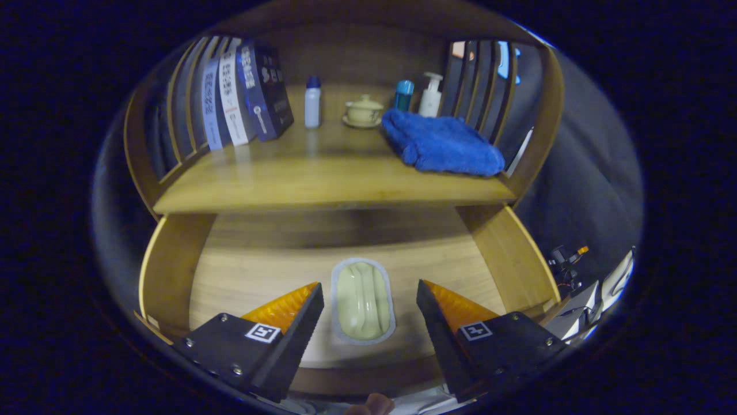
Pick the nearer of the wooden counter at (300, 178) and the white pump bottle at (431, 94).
the wooden counter
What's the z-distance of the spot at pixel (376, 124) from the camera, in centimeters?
about 34.4cm
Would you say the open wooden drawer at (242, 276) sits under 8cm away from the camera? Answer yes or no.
no
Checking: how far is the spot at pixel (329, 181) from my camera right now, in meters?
about 0.202m
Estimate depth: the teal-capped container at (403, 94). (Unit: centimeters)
about 30.6cm
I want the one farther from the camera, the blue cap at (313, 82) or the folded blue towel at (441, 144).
the blue cap
